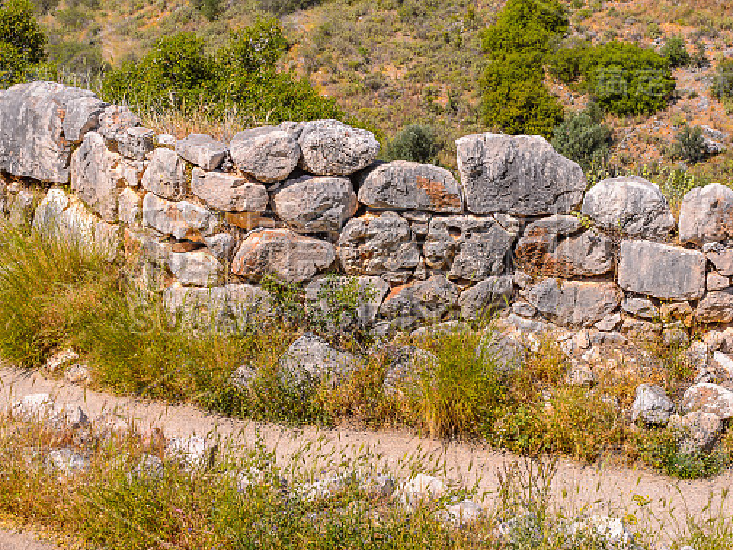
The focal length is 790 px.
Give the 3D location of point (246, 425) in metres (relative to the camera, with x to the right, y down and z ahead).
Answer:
(-0.79, 0.99, 5.16)

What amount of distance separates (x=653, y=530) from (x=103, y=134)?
16.3 feet

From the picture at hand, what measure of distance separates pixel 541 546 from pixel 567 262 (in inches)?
100

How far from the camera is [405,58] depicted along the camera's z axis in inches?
1106

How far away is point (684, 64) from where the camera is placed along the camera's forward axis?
26208 millimetres

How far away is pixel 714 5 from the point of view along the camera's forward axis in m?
28.5

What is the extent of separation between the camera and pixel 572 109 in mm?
25467

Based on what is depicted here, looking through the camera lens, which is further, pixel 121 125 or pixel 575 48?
pixel 575 48

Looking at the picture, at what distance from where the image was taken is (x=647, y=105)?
24.7 metres

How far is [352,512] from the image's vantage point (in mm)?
4077

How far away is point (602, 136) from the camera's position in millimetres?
23514

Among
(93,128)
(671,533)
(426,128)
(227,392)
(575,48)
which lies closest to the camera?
(671,533)

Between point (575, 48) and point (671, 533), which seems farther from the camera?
point (575, 48)

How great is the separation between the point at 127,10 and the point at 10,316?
3201cm

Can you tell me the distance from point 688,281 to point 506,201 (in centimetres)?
144

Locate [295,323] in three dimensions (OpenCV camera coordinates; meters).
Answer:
(-0.54, 0.37, 6.02)

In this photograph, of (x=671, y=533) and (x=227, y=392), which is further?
(x=227, y=392)

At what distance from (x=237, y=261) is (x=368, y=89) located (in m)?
21.5

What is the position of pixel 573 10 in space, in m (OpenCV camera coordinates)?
(7.68, -9.79, 29.34)

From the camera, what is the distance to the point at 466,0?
102 feet

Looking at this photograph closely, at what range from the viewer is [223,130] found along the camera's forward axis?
21.9 ft

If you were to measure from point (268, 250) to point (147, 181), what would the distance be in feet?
3.99

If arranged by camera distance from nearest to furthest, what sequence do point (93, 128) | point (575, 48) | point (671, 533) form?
point (671, 533)
point (93, 128)
point (575, 48)
